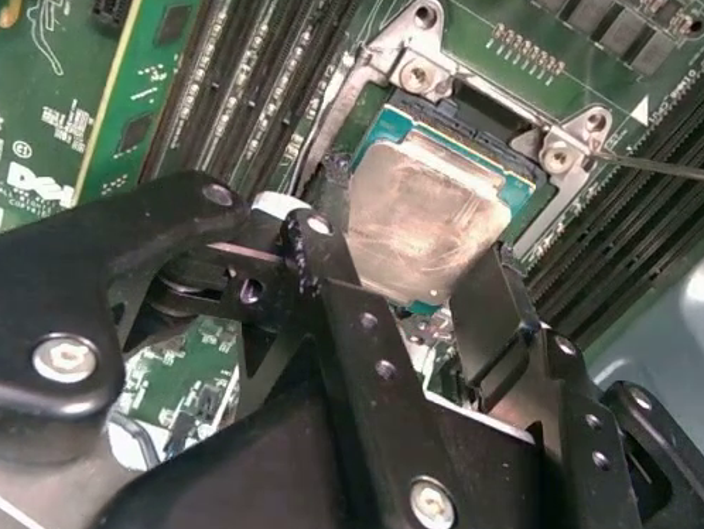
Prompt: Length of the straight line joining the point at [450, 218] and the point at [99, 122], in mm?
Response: 84 mm

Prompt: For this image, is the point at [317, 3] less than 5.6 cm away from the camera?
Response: no

